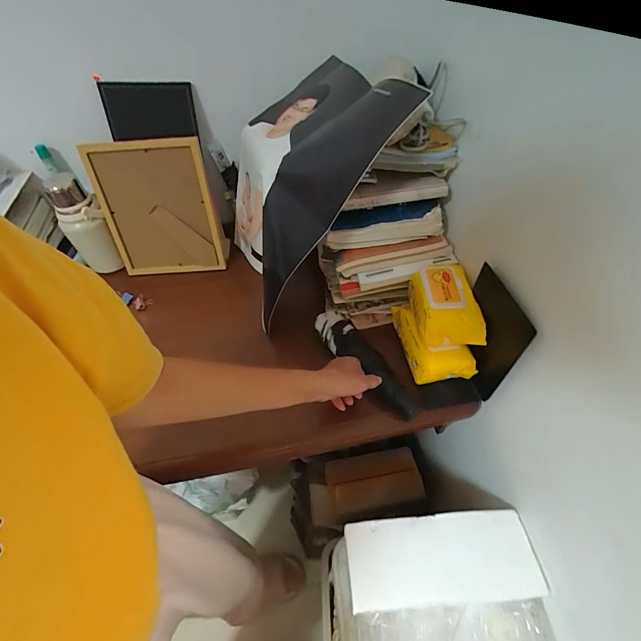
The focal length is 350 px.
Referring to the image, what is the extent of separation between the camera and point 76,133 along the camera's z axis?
2.492 ft

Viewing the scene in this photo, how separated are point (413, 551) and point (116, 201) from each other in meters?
0.880

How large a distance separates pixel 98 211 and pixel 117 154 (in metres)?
0.141

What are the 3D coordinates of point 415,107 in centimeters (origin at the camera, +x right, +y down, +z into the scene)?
(12.4, -28.0, 45.9)

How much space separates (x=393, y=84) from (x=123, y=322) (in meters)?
0.492

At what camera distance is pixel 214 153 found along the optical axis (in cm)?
85.1

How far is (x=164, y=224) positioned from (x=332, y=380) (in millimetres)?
558

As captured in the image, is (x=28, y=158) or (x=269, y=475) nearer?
(x=28, y=158)

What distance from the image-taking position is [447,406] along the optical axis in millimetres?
620

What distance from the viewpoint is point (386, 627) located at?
1.748 feet

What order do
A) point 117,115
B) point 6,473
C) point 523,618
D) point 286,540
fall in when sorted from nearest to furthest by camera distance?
point 6,473 → point 523,618 → point 117,115 → point 286,540

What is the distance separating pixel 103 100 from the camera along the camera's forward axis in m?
0.717

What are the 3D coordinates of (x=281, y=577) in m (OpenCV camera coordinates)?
(-0.123, 0.810, 1.099)

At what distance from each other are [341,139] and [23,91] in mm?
681

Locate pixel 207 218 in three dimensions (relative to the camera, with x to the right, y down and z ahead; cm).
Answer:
(-25.7, -23.1, 79.1)

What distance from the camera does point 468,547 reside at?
1.791 feet

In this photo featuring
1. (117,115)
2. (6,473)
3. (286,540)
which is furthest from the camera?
(286,540)

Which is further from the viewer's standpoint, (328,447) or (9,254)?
(328,447)

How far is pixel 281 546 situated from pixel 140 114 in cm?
136.6

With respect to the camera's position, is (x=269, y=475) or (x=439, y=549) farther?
(x=269, y=475)

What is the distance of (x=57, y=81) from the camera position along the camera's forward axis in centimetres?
70.9

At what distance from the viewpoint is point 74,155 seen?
784 millimetres

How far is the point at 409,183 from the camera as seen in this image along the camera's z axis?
0.626 m
